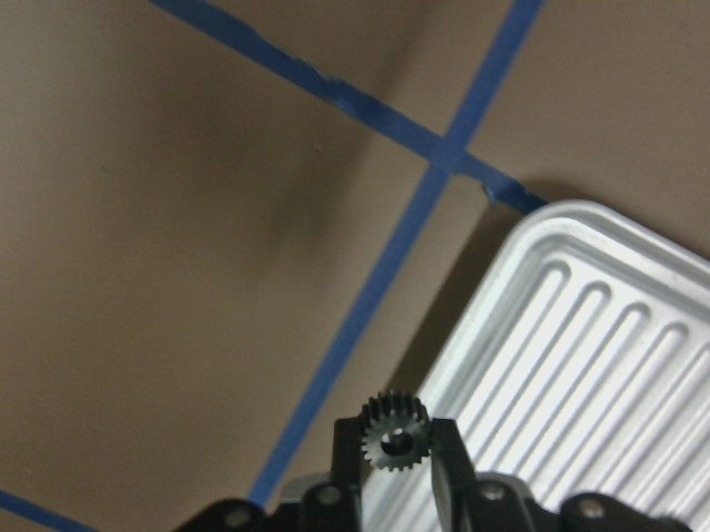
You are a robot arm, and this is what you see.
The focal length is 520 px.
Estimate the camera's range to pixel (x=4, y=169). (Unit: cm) About 21.4 centimeters from the camera.
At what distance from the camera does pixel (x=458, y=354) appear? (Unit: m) 0.238 meters.
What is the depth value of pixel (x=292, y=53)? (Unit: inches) Pixel (x=292, y=53) sits about 8.0 inches away.
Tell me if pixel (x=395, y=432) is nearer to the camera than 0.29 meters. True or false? True.
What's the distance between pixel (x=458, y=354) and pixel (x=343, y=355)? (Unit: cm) Just about 5.3 centimeters.
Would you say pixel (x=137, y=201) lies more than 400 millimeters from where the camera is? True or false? False.
